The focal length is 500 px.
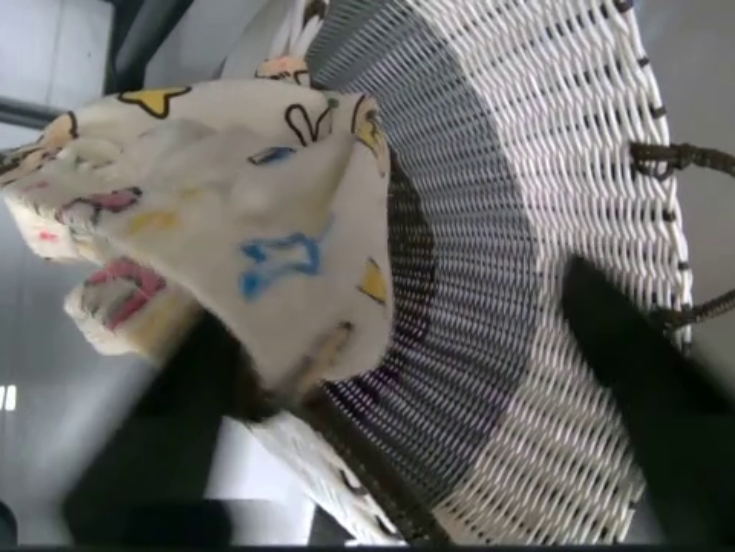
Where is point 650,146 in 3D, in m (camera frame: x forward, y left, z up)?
(0.331, -0.191, 0.087)

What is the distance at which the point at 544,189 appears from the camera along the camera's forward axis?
16.99 inches

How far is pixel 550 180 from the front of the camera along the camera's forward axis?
1.379 feet

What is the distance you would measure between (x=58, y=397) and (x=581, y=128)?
1.932ft

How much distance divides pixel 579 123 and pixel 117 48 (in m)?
0.473

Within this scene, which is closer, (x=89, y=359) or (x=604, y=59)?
(x=604, y=59)

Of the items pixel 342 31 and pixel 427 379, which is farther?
pixel 427 379

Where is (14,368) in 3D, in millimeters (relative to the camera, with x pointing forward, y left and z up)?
(524, 375, -99)

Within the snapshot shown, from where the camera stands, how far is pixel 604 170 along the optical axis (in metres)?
0.371

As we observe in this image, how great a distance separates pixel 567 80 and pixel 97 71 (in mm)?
466

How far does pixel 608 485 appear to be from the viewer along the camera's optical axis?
15.51 inches

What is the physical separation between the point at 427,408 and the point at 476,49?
36.9cm

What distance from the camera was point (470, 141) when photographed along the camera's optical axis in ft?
1.514

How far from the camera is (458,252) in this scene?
57.1cm

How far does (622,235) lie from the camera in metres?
0.388

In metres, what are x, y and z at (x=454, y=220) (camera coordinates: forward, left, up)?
(0.553, -0.096, 0.062)

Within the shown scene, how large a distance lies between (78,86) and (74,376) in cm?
31.4

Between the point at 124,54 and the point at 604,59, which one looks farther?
the point at 124,54

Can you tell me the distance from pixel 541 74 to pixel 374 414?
1.355 feet

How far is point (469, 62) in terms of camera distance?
1.297 feet

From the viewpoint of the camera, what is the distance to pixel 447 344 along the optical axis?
1.907 feet
